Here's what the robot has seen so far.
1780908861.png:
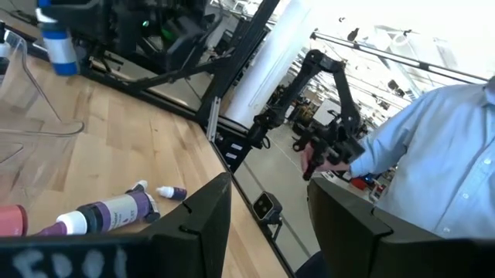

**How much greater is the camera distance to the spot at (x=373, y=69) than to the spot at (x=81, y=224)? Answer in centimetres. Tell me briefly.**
Around 353.3 cm deeper.

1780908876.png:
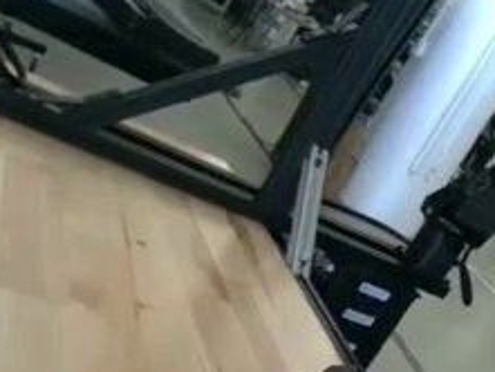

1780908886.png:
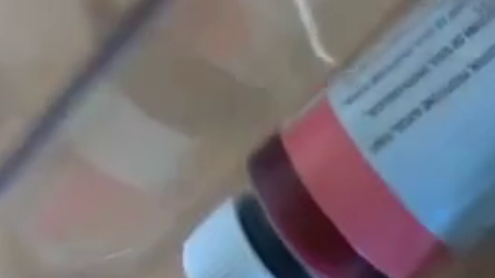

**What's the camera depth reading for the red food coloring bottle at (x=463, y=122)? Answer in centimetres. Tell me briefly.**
Approximately 9.1 cm.

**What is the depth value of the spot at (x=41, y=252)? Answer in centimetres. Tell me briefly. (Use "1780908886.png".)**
Approximately 16.5 cm.

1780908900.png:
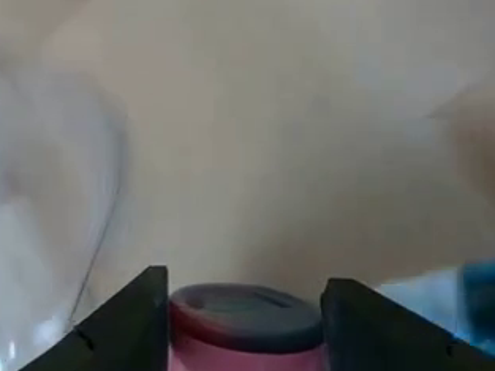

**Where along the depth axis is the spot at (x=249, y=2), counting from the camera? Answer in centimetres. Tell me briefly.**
Roughly 13.7 cm.

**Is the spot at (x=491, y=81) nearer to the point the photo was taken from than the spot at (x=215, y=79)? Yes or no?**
Yes

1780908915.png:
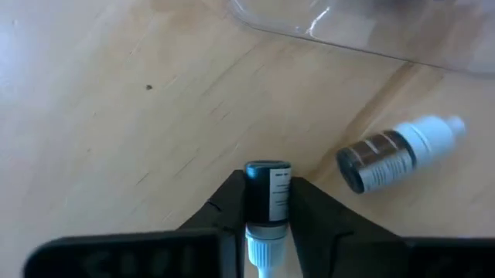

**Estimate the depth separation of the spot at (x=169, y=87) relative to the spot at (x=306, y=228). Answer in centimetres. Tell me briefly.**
3.7 cm.

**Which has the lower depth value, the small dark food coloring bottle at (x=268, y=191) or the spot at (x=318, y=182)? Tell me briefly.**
The small dark food coloring bottle at (x=268, y=191) is in front.

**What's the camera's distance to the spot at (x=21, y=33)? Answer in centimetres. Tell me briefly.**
Roughly 11.5 cm.

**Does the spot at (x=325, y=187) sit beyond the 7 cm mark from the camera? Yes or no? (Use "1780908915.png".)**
Yes

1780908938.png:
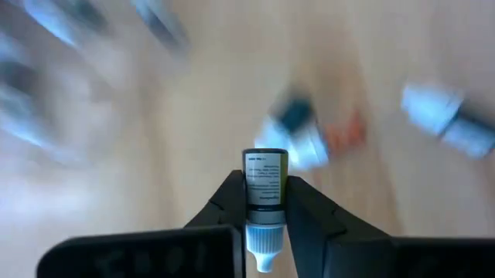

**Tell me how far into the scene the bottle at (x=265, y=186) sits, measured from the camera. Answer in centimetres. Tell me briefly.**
8.8 cm from the camera.

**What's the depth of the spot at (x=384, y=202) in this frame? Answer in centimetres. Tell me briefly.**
14.7 cm or so.

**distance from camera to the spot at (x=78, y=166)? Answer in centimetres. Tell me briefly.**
The spot at (x=78, y=166) sits about 19.5 cm away.

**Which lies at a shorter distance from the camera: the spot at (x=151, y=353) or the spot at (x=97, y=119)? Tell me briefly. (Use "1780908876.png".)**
The nearer one is the spot at (x=151, y=353).

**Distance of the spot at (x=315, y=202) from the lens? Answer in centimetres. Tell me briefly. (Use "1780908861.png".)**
It's about 9.7 cm away.

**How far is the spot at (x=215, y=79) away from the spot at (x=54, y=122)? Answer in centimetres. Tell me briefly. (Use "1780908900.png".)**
About 5.7 cm, straight-line.

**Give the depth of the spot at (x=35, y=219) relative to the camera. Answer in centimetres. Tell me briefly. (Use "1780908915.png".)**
11.9 cm.

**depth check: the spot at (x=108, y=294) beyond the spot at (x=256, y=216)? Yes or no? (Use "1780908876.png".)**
No

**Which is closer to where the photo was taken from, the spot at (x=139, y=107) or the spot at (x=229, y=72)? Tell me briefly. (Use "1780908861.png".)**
The spot at (x=139, y=107), I think.

